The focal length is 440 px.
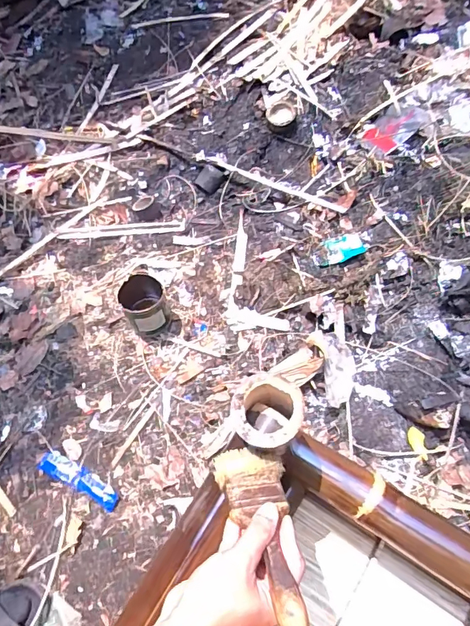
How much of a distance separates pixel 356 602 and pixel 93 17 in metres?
1.927

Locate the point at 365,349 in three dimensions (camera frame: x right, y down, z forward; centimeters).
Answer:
(28.6, 8.0, 96.8)

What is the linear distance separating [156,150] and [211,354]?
69.2 centimetres

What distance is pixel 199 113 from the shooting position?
1.401 meters

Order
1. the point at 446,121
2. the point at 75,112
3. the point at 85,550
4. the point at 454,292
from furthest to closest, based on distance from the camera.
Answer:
the point at 75,112 > the point at 446,121 > the point at 454,292 > the point at 85,550

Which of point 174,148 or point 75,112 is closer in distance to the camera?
point 174,148

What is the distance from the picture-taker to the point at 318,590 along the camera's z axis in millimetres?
733

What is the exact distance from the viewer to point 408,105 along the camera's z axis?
1.169 meters

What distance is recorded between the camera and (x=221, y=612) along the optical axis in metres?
0.334

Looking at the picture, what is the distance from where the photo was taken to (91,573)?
2.749ft

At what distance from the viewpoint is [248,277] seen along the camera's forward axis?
1.092 metres

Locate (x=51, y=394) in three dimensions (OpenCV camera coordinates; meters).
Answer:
(-0.425, 0.190, 1.022)

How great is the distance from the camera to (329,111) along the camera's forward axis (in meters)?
1.330

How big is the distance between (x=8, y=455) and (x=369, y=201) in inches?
40.12

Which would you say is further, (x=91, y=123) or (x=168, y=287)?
(x=91, y=123)

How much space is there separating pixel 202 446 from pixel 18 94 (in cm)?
141.5

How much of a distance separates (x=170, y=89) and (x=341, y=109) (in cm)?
55.0

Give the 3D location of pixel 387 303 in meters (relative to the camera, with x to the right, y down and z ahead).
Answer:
(0.341, -0.021, 0.985)

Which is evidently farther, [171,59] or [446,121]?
[171,59]

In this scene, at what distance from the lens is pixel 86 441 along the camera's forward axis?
3.121 ft

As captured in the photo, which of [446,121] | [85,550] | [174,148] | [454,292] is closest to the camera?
[85,550]

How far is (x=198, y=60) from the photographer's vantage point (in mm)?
1449

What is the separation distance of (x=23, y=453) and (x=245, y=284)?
62.6 cm
